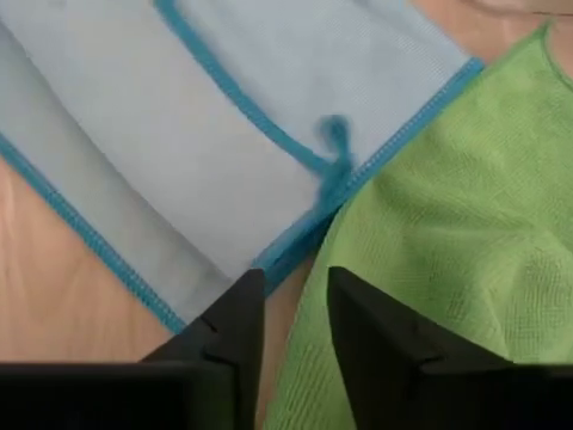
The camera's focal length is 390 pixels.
Could you estimate how far pixel column 554, row 172 is from the camera? No need to be exact. Answer: 180 mm
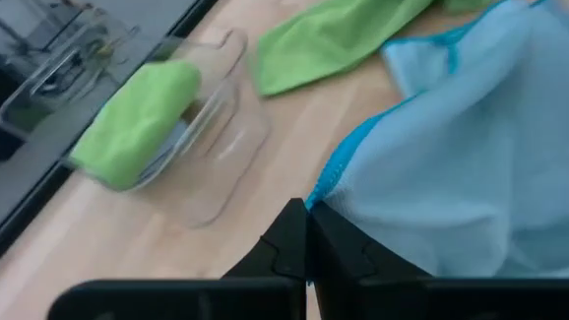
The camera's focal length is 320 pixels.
Could you estimate how far pixel column 438, row 3 is from the camera? No need to be exact. Answer: 374 mm
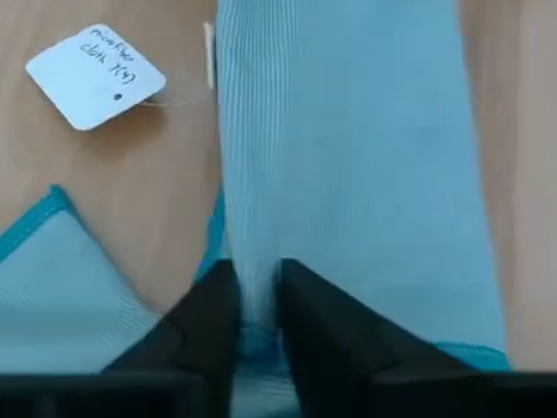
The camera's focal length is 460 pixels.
Could you estimate how far pixel column 7, row 328 is from the camera? No need to be exact. Answer: 118 mm
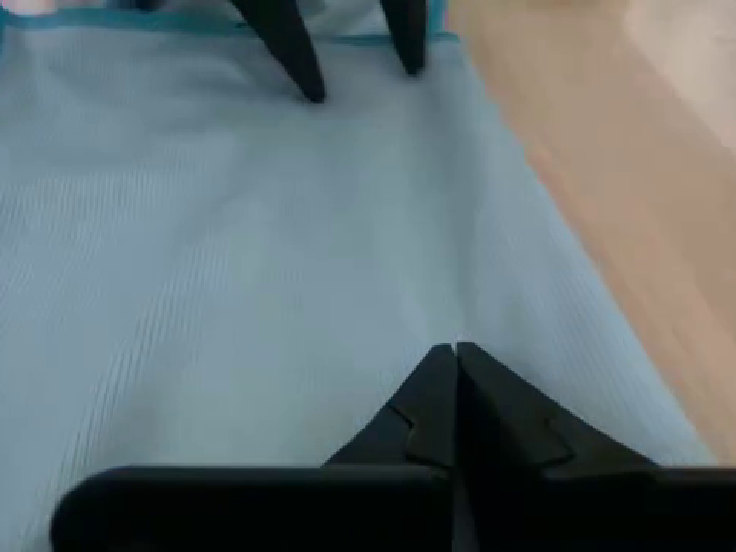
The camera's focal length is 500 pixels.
Could you estimate how far pixel column 486, row 384 is from the camera? No need to be exact. Answer: 82 mm
